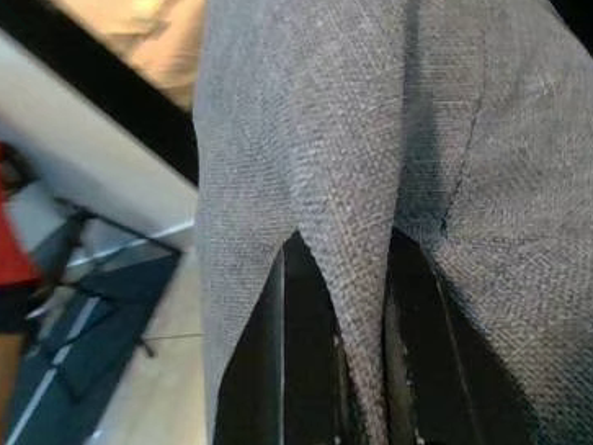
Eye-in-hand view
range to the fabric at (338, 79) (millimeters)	100
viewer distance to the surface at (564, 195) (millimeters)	111
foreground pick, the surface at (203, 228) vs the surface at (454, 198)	surface at (454, 198)
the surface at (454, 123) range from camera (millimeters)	112
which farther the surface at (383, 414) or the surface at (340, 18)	surface at (340, 18)
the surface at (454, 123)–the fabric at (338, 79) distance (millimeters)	24
